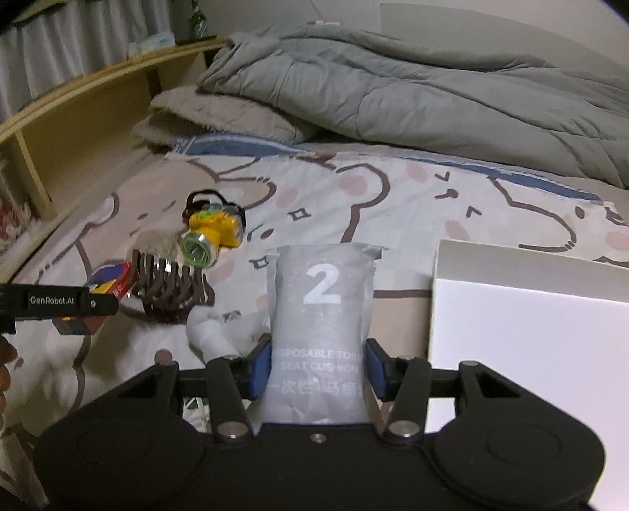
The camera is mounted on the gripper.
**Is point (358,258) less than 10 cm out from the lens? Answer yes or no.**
no

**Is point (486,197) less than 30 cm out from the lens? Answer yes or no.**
no

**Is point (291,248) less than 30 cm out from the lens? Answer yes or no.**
yes

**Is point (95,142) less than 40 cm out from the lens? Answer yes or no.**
no

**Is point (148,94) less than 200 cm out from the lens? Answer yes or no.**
yes

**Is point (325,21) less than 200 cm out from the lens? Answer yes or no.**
yes

